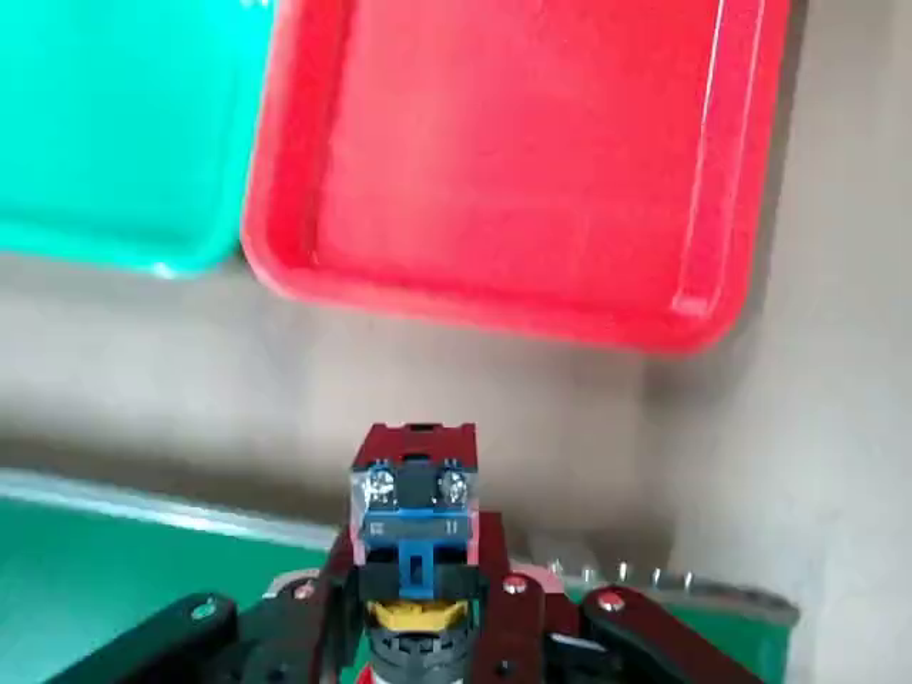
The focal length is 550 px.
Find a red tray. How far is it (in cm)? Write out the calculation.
Location: (517, 164)
Opposite edges: (263, 110), (761, 182)
Span in the image = √((761 − 263)² + (182 − 110)²) = 503 px
Physical span ≈ 25.9 cm
Depth = focal length × physical span / span in the image = 550 × 25.9 / 503 = 28.3 cm
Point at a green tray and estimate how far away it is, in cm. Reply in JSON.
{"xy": [131, 99], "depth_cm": 32.5}
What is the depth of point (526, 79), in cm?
31.1
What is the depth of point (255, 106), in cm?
29.7
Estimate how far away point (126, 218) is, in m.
0.323
